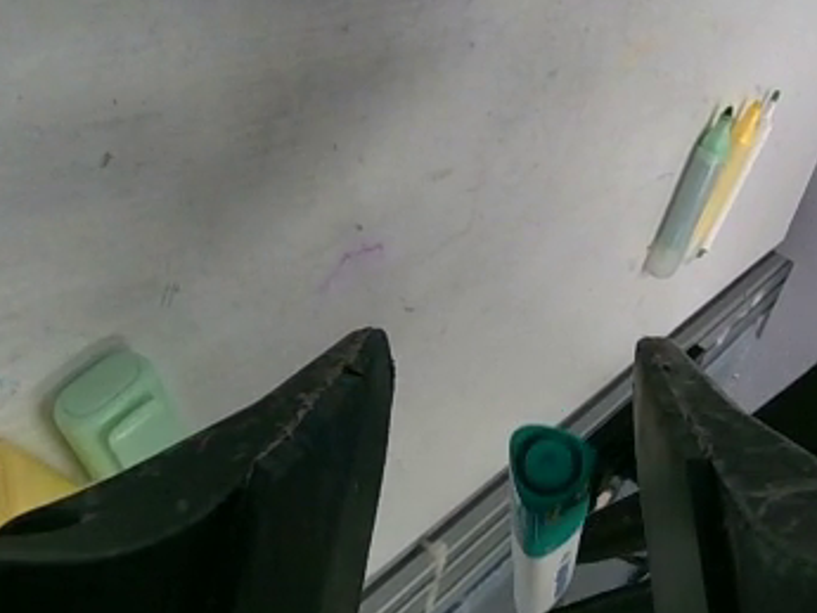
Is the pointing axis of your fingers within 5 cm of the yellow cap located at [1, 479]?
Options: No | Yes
No
